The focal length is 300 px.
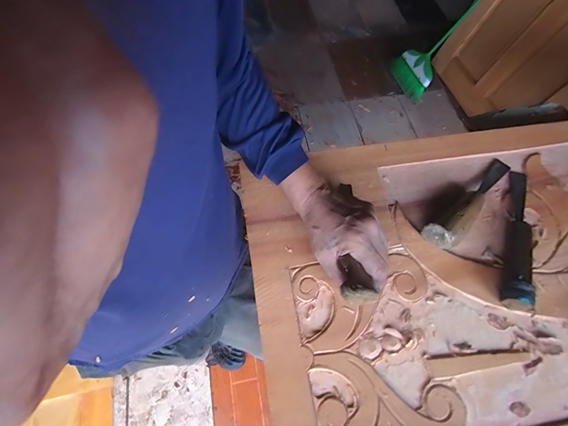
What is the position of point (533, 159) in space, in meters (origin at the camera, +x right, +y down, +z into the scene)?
(0.405, -0.086, 0.481)

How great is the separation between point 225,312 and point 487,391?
1.214 feet

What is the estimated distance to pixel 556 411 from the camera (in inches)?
13.46

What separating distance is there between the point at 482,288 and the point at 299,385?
10.64 inches

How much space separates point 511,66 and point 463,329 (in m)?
1.59

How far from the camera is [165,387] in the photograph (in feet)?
3.67

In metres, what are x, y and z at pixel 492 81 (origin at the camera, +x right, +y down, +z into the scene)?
(1.070, -0.674, 1.525)

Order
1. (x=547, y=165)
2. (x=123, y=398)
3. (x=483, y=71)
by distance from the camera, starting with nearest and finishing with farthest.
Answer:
(x=547, y=165), (x=123, y=398), (x=483, y=71)

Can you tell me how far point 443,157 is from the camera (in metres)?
0.48

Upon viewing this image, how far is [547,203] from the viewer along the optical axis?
448 millimetres

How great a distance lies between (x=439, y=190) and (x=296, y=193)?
233mm

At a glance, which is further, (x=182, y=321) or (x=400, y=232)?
(x=400, y=232)

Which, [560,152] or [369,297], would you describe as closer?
[369,297]

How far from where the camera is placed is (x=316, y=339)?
1.207 ft

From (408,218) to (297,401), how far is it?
0.923 feet

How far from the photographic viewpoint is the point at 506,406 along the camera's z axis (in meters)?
0.34

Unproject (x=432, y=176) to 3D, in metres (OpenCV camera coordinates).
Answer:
(0.236, -0.058, 0.472)

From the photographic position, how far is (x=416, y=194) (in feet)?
1.50

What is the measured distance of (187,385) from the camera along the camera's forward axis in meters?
1.12

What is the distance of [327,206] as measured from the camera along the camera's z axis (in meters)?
0.38

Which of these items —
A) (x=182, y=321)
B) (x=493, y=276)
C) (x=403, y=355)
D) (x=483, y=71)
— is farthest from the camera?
(x=483, y=71)

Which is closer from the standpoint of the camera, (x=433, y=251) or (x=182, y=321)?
(x=182, y=321)

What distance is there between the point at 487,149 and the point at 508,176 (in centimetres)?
5.6
